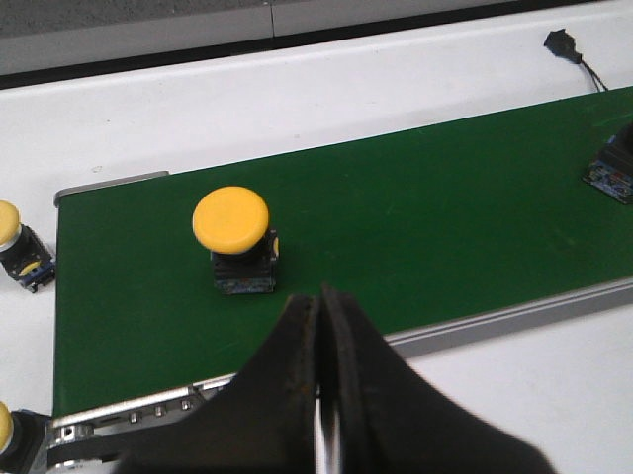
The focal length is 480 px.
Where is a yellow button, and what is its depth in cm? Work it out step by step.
Location: (231, 214)
Edges: (193, 220), (268, 220)
Span in pixels = 268 - 193 = 75 px
True span: about 3.8 cm
Depth = focal length * true span / span in pixels = 480 * 3.8 / 75 = 24.3 cm
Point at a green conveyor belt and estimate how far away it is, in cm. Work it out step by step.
Location: (462, 217)
Edges: (57, 307), (579, 179)
Span in pixels = sqrt((579 - 57)^2 + (307 - 179)^2) = 537 px
True span: about 35.3 cm
Depth = focal length * true span / span in pixels = 480 * 35.3 / 537 = 31.6 cm
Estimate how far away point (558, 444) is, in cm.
32.2
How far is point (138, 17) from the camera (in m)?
0.439
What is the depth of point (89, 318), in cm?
29.3
